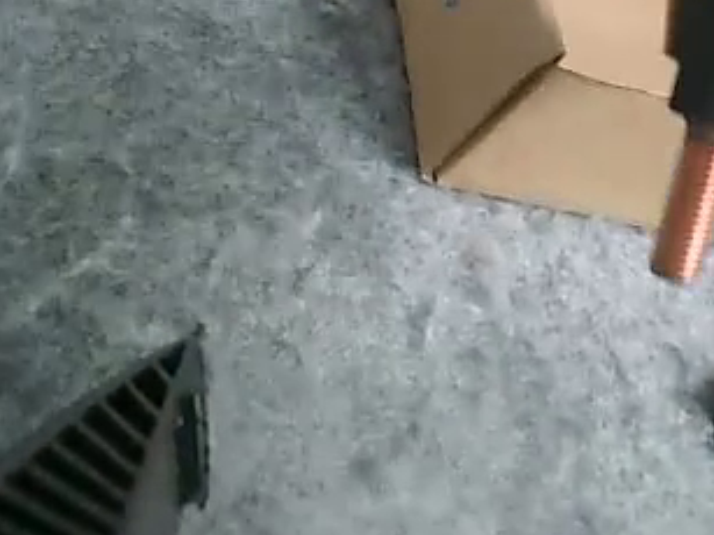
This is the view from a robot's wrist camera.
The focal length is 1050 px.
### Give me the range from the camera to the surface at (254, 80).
9.7 in

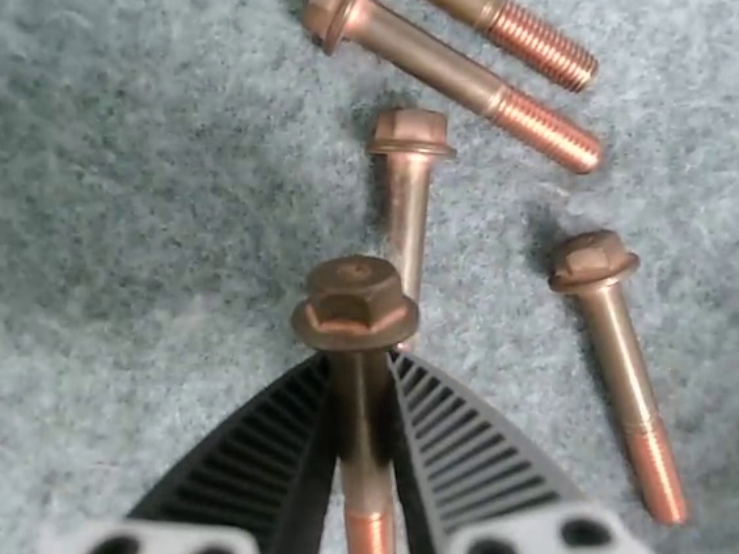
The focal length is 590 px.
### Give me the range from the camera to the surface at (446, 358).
5.7 in

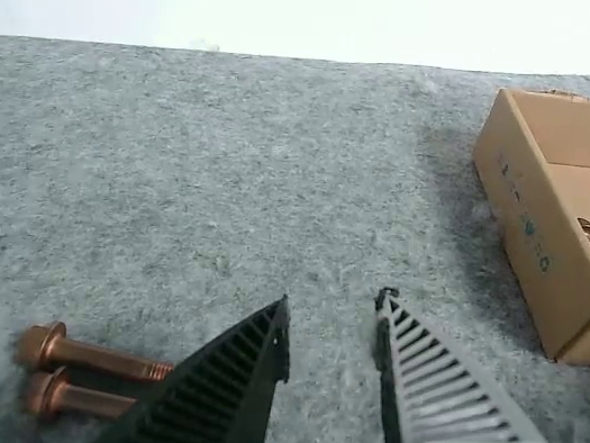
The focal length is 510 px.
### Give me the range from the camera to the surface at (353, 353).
8.6 in

